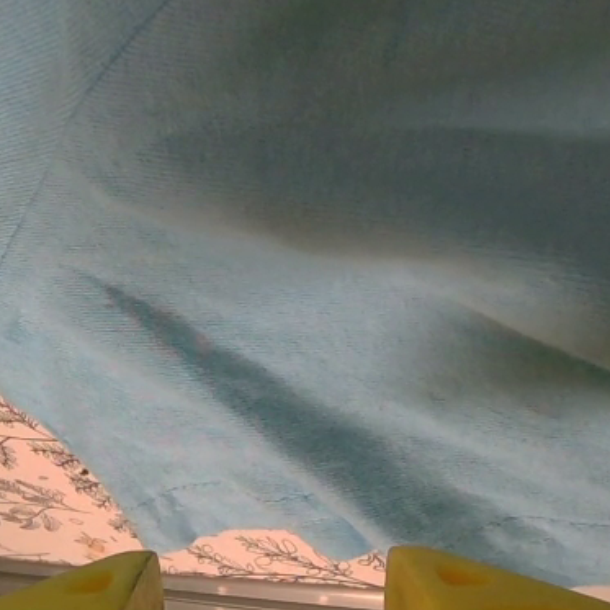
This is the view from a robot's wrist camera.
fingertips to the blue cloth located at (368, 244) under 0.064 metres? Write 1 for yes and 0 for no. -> 1
